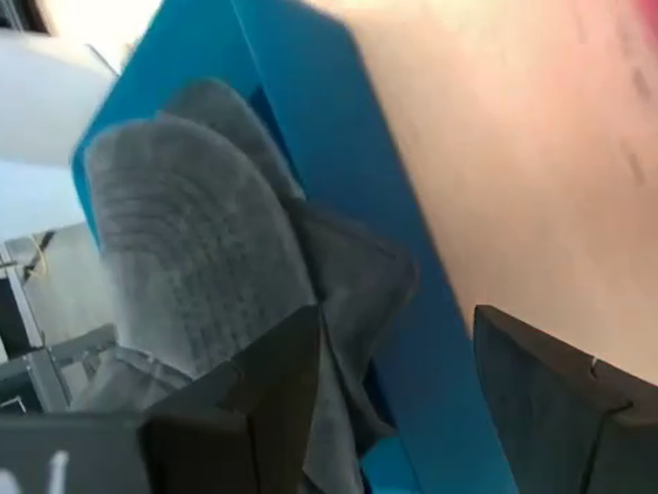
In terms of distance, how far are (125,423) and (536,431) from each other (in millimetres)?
66

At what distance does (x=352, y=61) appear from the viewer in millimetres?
187

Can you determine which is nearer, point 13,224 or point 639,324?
point 639,324

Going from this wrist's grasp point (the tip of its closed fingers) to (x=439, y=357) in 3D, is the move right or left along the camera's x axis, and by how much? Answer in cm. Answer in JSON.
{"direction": "right", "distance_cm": 2.3}

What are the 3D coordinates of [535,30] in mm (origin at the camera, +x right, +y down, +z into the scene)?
(69, -73, 144)

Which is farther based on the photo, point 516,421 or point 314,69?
point 314,69

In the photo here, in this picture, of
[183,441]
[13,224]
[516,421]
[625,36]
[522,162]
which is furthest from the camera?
[13,224]

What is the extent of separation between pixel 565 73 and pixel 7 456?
16.4cm

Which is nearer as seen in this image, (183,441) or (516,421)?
(183,441)

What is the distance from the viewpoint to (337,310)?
129 mm

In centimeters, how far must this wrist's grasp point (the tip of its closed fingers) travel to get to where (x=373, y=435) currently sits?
4.1

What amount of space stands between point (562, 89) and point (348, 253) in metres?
0.090

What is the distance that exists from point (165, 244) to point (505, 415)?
4.24 inches

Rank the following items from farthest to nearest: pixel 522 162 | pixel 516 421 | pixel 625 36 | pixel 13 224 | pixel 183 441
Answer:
pixel 13 224
pixel 522 162
pixel 625 36
pixel 516 421
pixel 183 441

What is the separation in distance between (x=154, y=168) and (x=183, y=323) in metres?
0.049

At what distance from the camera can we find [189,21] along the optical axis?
187 mm

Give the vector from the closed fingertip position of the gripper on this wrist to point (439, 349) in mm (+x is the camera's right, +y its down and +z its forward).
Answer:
(24, 18, 55)

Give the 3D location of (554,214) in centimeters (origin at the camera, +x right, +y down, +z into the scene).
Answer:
(7.9, -1.1, 15.1)

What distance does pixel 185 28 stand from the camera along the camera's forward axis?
0.190m

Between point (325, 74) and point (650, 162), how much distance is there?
11.4cm

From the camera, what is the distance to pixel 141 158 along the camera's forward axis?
0.143m

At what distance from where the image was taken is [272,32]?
15.4cm

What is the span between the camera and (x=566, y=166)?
14.5 cm

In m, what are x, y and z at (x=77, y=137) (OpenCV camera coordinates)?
(-0.154, -0.067, 0.282)

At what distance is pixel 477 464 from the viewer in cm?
15.9

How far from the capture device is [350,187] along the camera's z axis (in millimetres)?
158

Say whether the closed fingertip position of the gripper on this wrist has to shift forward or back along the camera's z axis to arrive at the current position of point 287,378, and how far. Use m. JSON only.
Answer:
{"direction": "back", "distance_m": 0.035}
